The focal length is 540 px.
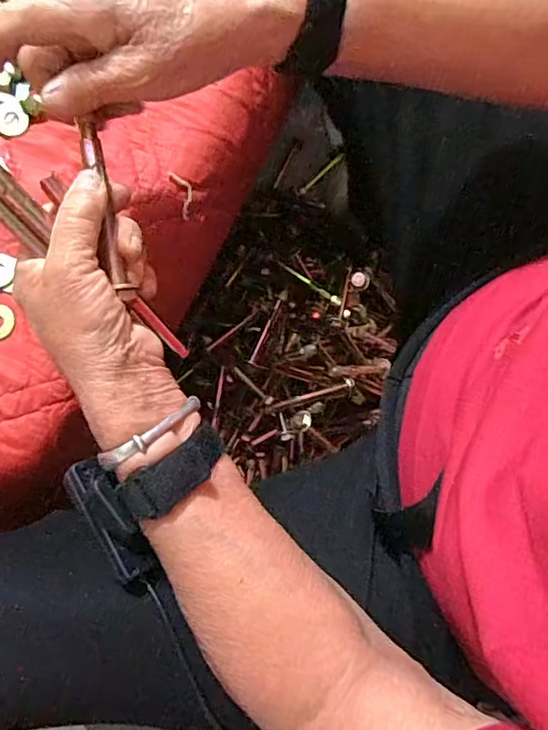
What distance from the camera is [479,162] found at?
0.631m

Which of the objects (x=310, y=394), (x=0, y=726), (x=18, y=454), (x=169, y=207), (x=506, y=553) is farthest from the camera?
(x=310, y=394)

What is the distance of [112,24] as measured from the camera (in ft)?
0.819

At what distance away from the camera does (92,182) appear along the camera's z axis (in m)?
0.272

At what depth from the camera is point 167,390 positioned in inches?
11.40

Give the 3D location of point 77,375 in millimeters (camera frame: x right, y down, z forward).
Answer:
(-100, 5, 263)

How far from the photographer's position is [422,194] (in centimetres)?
67.1

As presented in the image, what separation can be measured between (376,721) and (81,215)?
270 mm

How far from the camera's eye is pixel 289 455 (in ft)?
2.203

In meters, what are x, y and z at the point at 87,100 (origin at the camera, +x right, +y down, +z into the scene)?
(-0.097, -0.138, 0.267)

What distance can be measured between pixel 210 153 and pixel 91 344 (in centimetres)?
20.6

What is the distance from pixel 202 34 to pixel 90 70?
59 millimetres

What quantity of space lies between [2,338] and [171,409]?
150mm

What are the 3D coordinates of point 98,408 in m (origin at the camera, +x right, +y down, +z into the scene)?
(-0.089, 0.021, 0.262)

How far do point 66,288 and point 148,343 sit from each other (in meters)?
0.054

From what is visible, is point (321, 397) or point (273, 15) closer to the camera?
point (273, 15)

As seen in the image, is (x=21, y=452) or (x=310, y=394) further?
(x=310, y=394)

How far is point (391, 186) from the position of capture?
0.674 metres

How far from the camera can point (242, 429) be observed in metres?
0.621

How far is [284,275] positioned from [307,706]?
1.522ft

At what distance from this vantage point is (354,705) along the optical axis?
25.3 centimetres

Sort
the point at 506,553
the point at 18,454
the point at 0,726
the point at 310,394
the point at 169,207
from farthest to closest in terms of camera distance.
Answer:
the point at 310,394 → the point at 169,207 → the point at 18,454 → the point at 0,726 → the point at 506,553

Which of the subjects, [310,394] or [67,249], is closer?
[67,249]
